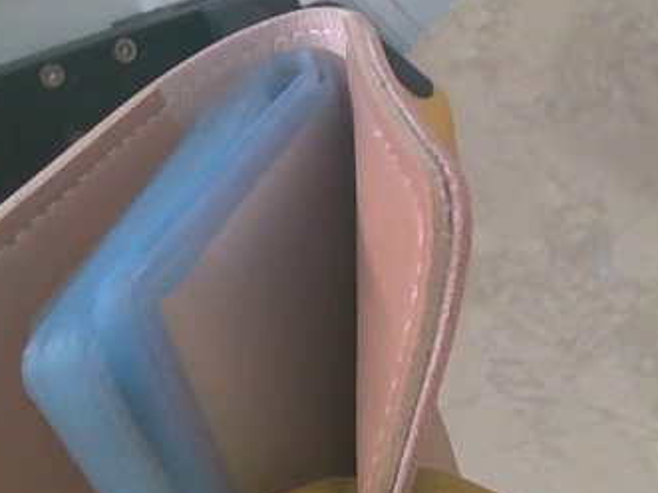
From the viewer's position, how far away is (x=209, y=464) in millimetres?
87

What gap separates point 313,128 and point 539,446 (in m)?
0.336

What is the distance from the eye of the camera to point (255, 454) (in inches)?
3.61

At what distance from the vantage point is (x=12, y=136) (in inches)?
6.31

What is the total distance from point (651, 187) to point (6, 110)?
36.2 centimetres

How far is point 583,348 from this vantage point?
40.6 cm

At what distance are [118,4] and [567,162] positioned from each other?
1.207ft

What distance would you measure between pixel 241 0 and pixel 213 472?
11.7 cm

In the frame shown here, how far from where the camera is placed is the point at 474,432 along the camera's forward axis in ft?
1.410

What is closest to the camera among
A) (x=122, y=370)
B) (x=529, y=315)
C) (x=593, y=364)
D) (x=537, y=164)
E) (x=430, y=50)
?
(x=122, y=370)

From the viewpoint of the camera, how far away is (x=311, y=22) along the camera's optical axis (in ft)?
0.381

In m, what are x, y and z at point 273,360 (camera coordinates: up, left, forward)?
(-0.013, 0.006, 0.092)

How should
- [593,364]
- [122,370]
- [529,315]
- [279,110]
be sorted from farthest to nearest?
1. [529,315]
2. [593,364]
3. [279,110]
4. [122,370]

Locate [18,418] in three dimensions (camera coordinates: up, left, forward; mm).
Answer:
(-23, 42, 110)

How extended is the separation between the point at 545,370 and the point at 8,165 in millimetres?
322

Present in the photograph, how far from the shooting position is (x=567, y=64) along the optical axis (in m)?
0.529

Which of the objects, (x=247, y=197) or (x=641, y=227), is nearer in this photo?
(x=247, y=197)

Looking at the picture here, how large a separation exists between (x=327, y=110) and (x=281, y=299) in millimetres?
27

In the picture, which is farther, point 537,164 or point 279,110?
point 537,164

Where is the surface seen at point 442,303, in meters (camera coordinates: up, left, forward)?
(-0.005, -0.010, 0.068)

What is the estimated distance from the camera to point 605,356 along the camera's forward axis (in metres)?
0.393

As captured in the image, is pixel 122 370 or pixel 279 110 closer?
pixel 122 370

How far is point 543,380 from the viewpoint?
1.356 feet
